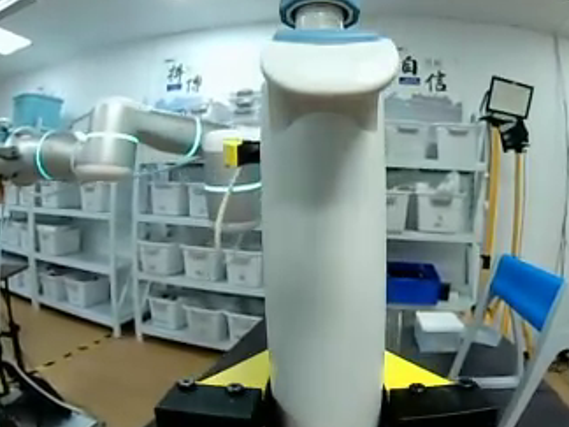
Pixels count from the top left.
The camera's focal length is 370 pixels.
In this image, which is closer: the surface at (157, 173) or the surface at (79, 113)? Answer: surface at (157, 173)
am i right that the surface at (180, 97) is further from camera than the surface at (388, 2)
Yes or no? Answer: yes
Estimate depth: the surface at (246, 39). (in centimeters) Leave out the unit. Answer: 289
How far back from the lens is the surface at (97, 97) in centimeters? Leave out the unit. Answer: 331
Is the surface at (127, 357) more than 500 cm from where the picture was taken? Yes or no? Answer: no
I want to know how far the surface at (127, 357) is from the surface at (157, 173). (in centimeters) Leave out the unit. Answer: 139
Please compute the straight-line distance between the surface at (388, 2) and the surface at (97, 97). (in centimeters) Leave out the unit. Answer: 286
